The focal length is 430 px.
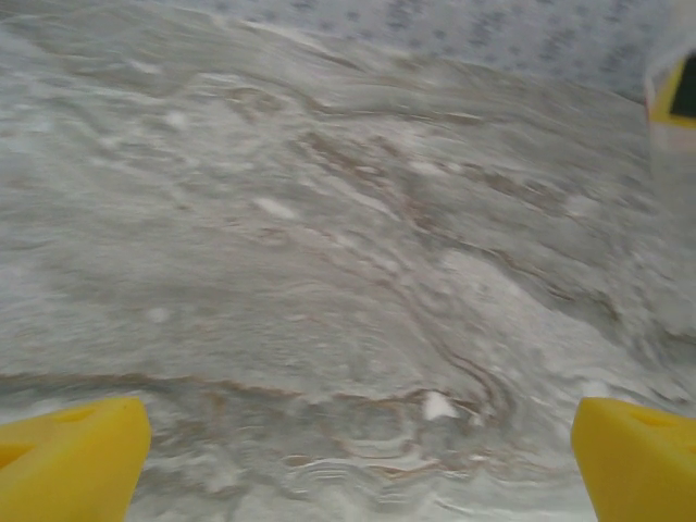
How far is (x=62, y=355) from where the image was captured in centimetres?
22.1

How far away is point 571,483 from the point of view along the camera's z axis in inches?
10.47

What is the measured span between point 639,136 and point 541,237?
1.044 feet

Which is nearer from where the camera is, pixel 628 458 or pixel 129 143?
pixel 628 458

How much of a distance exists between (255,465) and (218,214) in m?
0.17

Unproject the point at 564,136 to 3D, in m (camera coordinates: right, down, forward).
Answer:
(0.254, -0.150, 0.508)

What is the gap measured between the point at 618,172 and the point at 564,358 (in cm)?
29.5

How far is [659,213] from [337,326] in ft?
1.37

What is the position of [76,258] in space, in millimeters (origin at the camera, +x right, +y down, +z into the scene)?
(-165, -2, 251)

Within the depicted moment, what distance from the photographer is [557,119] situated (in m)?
0.53

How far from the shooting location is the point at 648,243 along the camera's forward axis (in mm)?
437

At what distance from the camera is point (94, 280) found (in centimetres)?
24.8

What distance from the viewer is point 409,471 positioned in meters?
0.24

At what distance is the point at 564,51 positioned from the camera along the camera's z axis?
0.58 meters

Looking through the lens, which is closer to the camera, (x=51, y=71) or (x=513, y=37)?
(x=51, y=71)

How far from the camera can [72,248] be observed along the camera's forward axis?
0.834 feet

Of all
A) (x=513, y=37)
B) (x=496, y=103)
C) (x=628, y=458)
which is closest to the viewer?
(x=628, y=458)

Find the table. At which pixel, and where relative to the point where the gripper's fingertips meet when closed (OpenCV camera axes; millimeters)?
(327, 218), offset (-21, -68, 234)
